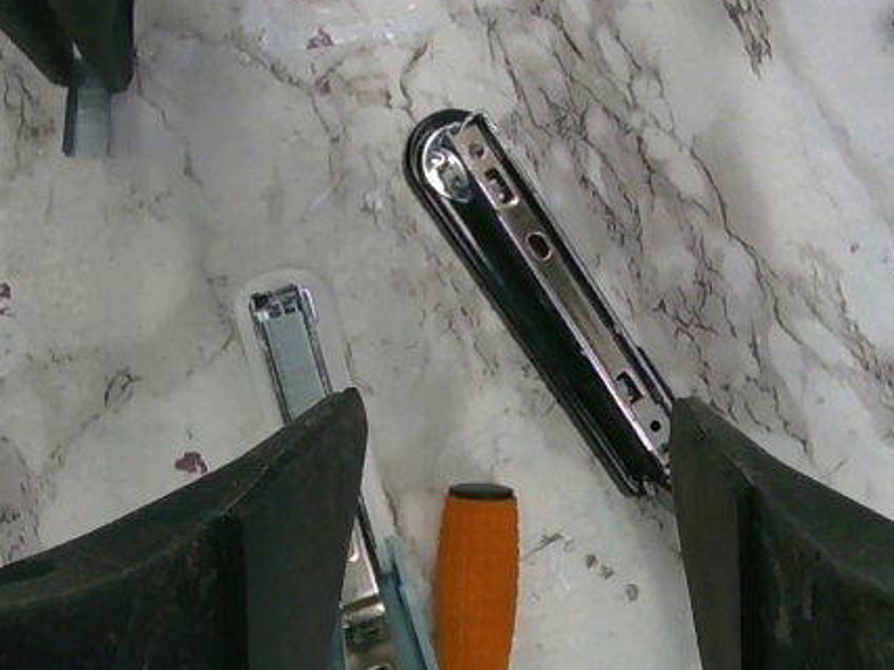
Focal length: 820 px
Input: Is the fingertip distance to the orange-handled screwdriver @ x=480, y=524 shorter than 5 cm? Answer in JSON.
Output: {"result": false}
